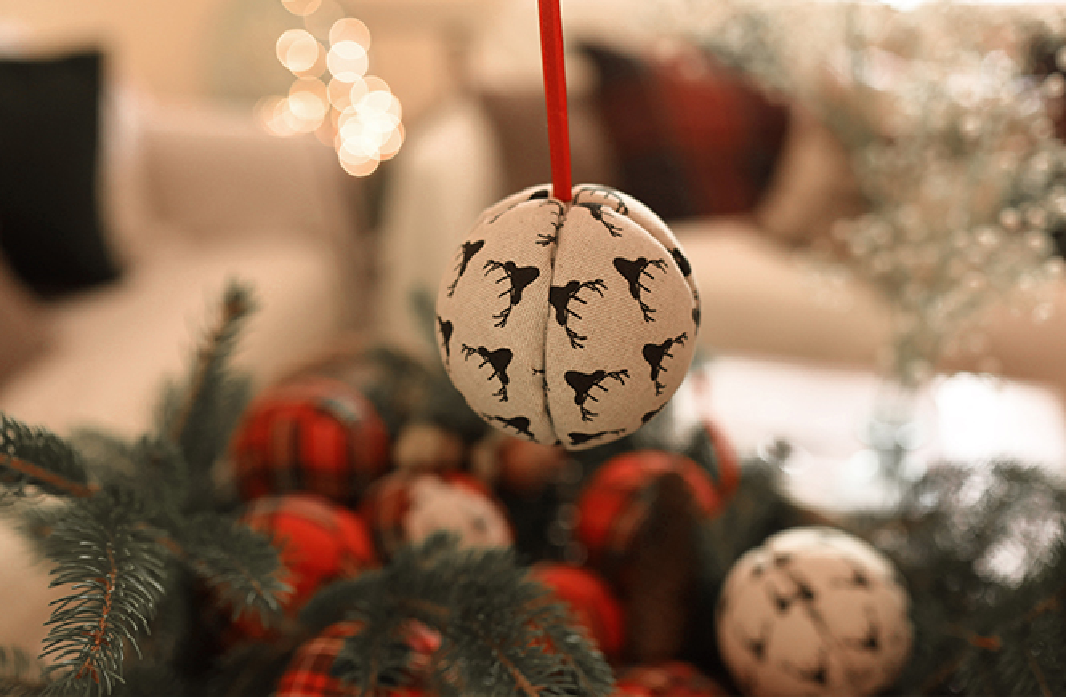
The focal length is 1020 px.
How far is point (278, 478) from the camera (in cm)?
53.5
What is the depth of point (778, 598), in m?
0.44
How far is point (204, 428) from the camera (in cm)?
50.1
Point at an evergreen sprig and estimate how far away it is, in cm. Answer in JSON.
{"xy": [231, 568], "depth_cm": 38.1}
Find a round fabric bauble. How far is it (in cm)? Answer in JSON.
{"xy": [568, 316], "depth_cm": 30.8}
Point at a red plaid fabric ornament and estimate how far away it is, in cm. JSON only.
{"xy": [310, 441], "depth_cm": 53.1}
